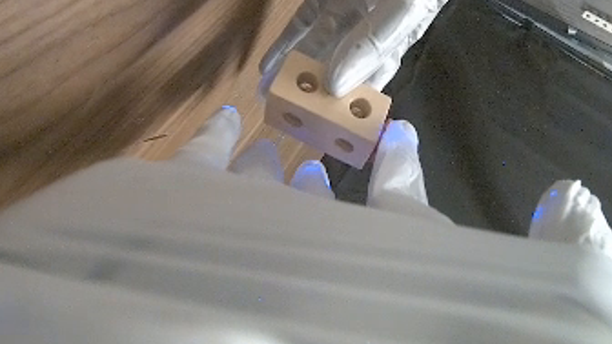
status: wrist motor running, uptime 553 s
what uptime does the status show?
the uptime shown is 553 s.

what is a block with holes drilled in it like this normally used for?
building or assembling things

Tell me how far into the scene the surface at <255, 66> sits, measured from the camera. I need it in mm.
about 355 millimeters

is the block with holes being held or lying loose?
being held

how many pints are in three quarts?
six pints

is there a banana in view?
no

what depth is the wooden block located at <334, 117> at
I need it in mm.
about 229 millimeters

